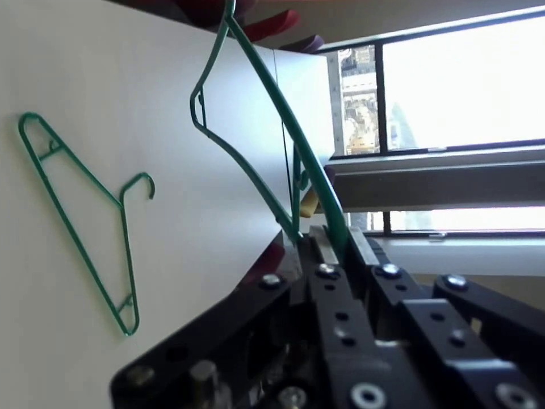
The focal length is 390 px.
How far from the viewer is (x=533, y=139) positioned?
125.39 inches

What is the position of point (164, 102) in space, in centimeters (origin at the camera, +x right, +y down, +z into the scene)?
(-23.4, -22.0, 83.1)

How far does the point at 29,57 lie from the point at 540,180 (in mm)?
3435

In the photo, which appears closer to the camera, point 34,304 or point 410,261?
point 34,304

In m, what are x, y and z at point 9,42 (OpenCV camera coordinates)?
(-0.340, -0.210, 0.490)

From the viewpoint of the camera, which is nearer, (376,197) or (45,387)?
(45,387)

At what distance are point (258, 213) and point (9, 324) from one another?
94.7 cm

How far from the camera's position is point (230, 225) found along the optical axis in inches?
44.93

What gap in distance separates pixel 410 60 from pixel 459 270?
69.15 inches

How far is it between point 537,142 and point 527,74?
0.55 m

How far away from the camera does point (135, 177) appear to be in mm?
727

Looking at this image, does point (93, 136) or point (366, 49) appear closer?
point (93, 136)

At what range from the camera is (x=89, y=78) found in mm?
623

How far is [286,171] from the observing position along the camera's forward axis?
68.89 inches

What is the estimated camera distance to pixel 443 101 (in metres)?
3.31

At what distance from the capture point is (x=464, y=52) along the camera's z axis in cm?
318.4

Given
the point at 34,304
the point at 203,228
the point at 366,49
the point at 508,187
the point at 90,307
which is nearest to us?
the point at 34,304

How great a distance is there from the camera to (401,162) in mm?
3329

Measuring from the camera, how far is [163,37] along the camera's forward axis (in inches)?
32.84

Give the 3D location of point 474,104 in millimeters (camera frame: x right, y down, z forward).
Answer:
(1653, -823, 3250)

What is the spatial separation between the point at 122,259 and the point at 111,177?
146mm

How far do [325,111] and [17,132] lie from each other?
2.24 metres

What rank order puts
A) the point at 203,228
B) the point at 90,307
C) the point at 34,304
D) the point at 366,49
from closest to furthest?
the point at 34,304, the point at 90,307, the point at 203,228, the point at 366,49
